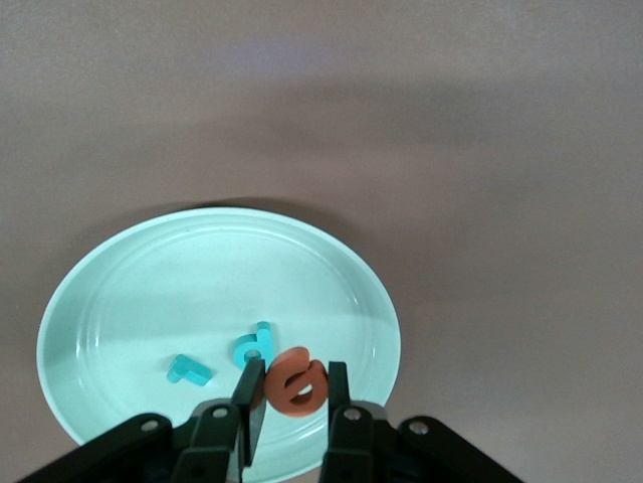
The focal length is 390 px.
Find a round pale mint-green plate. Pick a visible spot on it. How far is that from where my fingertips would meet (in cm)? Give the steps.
Where the fingertips would meet: at (298, 384), depth ~ 16.4 cm
Round pale mint-green plate: at (186, 282), depth ~ 21.8 cm
Forward = object depth - fingertip depth = 21.8 - 16.4 = 5.4 cm
Right of the fingertips ~ -6.7 cm
Down from the fingertips ~ -3.8 cm
Straight-line distance = sqrt(forward**2 + right**2 + down**2) = sqrt(5.4**2 + (-6.7)**2 + (-3.8)**2) = 9.4 cm
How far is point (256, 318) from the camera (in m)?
0.235
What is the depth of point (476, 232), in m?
0.238
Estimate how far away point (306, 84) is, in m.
0.191
